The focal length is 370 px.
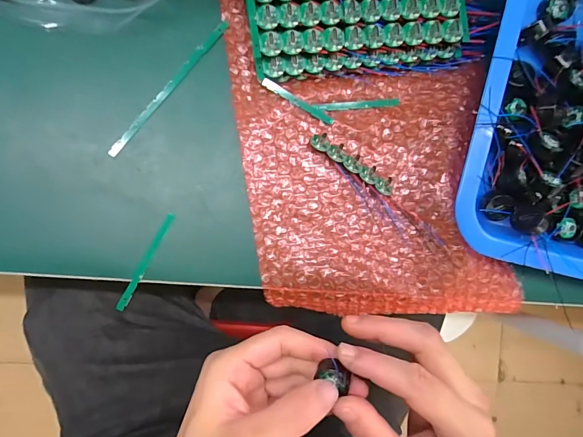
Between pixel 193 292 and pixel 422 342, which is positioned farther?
pixel 193 292

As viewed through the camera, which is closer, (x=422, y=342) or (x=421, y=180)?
(x=422, y=342)

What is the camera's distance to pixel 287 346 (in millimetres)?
227

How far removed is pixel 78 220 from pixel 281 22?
7.55 inches

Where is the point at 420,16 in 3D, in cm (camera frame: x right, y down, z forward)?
(8.8, -13.7, 25.6)

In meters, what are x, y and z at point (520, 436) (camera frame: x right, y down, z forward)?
(0.685, 0.650, 1.121)

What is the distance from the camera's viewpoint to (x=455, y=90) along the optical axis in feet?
0.918

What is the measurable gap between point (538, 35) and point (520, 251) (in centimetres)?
15.3

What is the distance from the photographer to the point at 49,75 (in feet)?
0.819

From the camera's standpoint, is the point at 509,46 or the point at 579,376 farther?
the point at 579,376

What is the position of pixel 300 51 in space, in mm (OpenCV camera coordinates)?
(6, -110, 247)

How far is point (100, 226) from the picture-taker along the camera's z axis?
10.14 inches

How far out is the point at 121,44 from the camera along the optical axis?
0.252 metres

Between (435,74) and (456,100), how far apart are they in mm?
27

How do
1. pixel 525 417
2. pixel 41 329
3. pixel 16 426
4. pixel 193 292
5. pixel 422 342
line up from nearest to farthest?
1. pixel 422 342
2. pixel 41 329
3. pixel 193 292
4. pixel 16 426
5. pixel 525 417

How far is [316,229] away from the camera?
0.269 m

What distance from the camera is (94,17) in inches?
9.88

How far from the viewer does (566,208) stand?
27.9cm

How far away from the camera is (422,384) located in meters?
0.204

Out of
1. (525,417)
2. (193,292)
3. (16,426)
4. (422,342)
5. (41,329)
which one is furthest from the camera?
(525,417)

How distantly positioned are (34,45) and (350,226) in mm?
246

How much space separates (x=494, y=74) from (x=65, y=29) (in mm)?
287

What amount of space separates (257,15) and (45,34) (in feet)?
0.462
